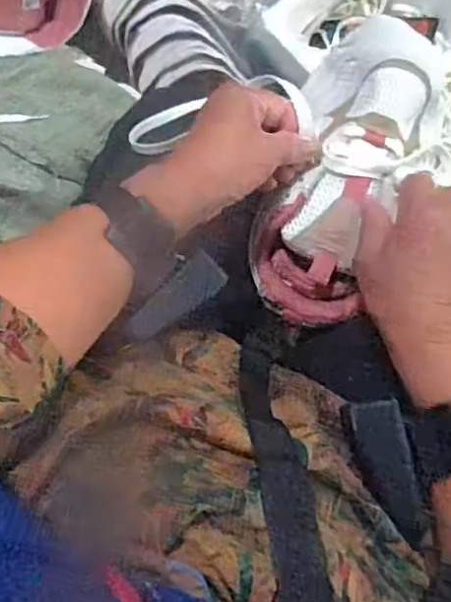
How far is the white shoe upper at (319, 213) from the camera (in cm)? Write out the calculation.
Edges: (409, 23), (278, 313)
Actual size ≈ 24.4 cm
Apparent size = √((409 - 278)² + (313 - 23)²) = 318 px
Focal length ≈ 610 px
Depth = focal length × actual size / apparent size = 610 × 24.4 / 318 = 46.8 cm
